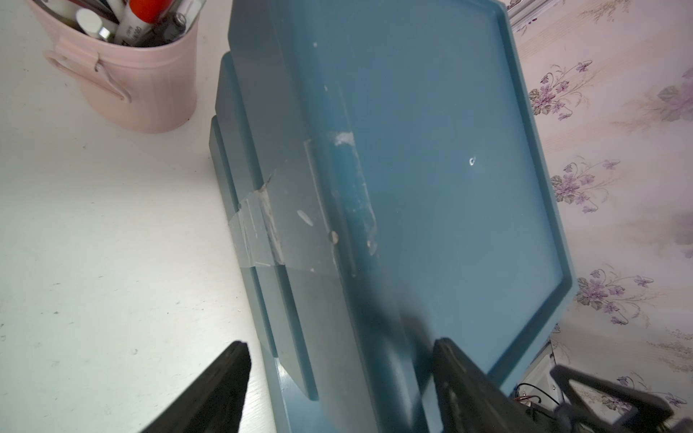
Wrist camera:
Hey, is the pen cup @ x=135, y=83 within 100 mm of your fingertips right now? no
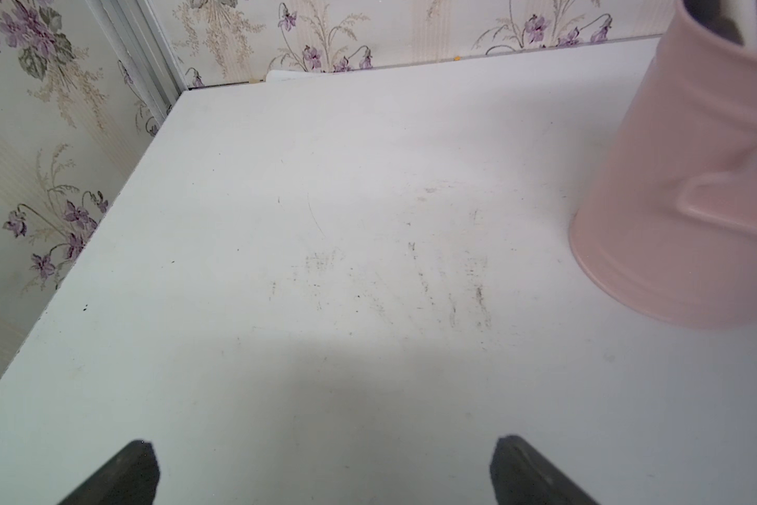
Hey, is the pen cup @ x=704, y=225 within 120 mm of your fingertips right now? no
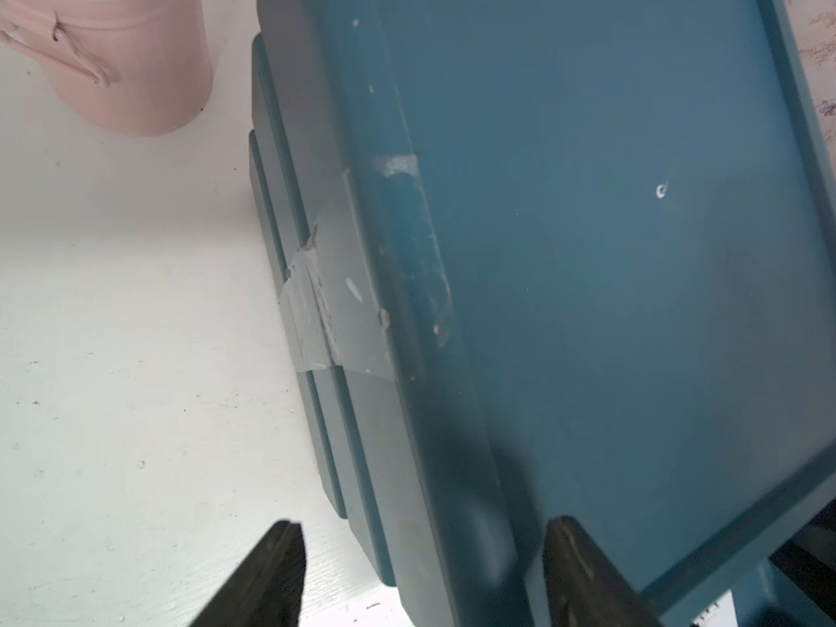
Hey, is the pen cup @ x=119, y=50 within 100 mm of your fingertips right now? no
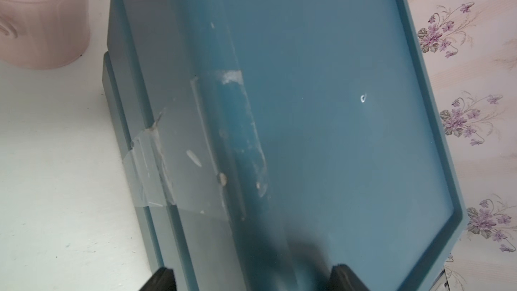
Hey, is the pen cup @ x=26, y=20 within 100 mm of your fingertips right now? no
